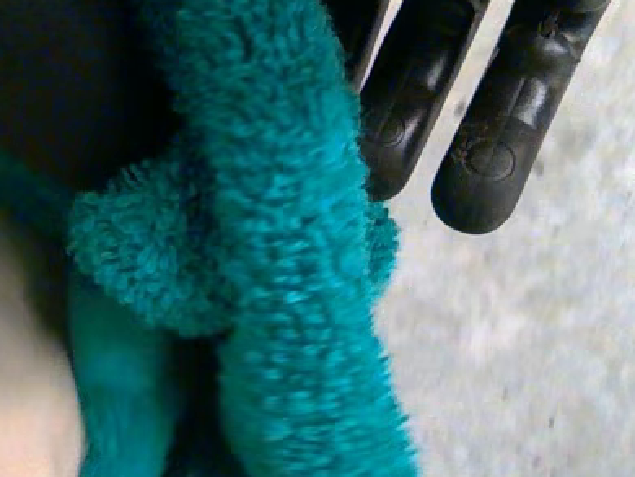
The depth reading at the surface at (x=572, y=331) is 53 cm.
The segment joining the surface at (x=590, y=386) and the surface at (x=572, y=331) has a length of 6 cm.
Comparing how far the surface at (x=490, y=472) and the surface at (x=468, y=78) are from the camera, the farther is the surface at (x=490, y=472).
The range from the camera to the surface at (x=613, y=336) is 54 cm.
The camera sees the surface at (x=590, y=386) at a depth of 55 cm.
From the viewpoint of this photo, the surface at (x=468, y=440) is 57 cm away.
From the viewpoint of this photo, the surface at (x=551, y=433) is 57 cm away.
